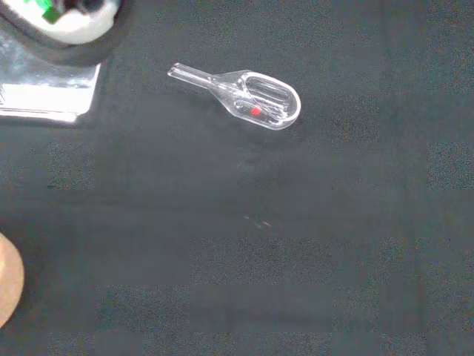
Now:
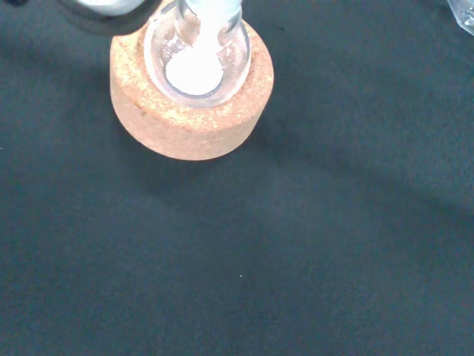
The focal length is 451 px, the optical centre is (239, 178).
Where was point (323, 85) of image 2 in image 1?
[89, 233]
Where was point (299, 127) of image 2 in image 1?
[63, 285]
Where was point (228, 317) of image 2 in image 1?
out of view
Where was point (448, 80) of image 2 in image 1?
[218, 182]
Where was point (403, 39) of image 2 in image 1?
[173, 155]
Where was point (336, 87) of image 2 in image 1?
[102, 229]
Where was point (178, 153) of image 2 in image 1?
out of view
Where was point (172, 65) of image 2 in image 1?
out of view
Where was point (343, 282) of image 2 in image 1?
out of view
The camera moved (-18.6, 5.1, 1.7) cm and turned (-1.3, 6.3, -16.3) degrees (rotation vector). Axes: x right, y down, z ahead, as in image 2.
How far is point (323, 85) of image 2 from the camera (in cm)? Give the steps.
Match in image 1: (89, 233)
Lens distortion: small
Corrected for the turn = (89, 233) rotated by (1.3, -6.3, 16.3) degrees = (24, 172)
Shift in x = 24 - 323 = -299 px
Pixels from centre = 24 - 239 = -215 px
Depth = (focal length · move right - pixels from centre · move ahead) / shift = (451 · (-18.6) - (-215) · 1.7) / (-299) = (-8388.6 - (-365.5)) / (-299) = -8023.1 / (-299) = 26.8 cm
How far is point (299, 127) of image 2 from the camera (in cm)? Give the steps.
Match in image 1: (63, 285)
Lens distortion: small
Corrected for the turn = (63, 285) rotated by (1.3, -6.3, 16.3) degrees = (-19, 216)
Shift in x = -19 - 299 = -318 px
Pixels from centre = -19 - 239 = -258 px
Depth = (focal length · move right - pixels from centre · move ahead) / shift = (451 · (-18.6) - (-258) · 1.7) / (-318) = (-8388.6 - (-438.6)) / (-318) = -7950 / (-318) = 25.0 cm
